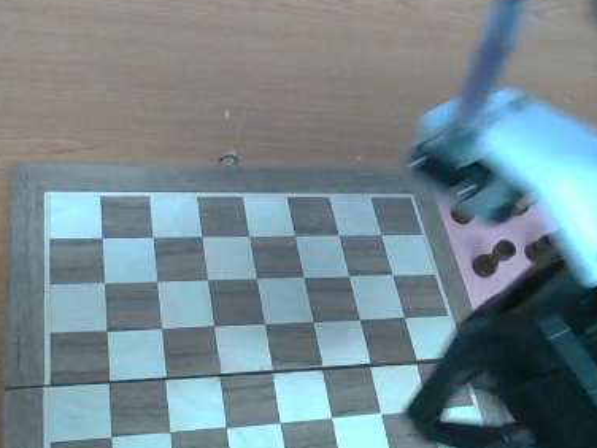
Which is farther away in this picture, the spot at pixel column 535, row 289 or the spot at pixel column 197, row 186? The spot at pixel column 197, row 186, it's more distant.
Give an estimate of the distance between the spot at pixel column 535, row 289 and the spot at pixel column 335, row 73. I'd say 36.0 centimetres.
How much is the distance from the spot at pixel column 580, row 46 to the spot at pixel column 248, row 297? Roughly 46.6 centimetres in a straight line.
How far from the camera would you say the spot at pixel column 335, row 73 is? 52.9 centimetres, roughly.
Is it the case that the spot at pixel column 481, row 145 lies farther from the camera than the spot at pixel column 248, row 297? no
